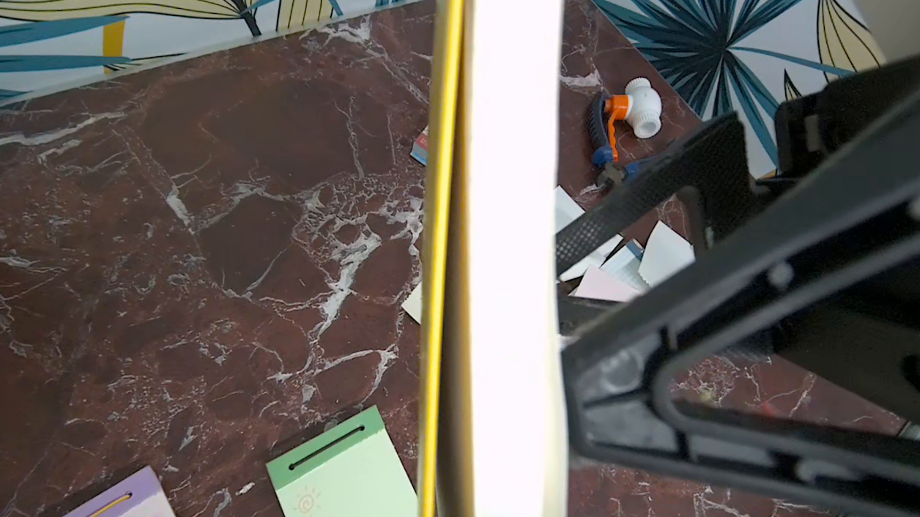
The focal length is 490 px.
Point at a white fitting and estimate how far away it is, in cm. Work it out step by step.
Location: (643, 117)
Edges: (643, 77), (643, 138)
Size in pixels = 138 - 77 = 61 px
True size ≈ 7.5 cm
Distance from the camera = focal length · true size / size in pixels = 490 · 7.5 / 61 = 60.2 cm
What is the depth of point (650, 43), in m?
0.765
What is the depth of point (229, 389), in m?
0.392
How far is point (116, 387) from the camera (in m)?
0.375
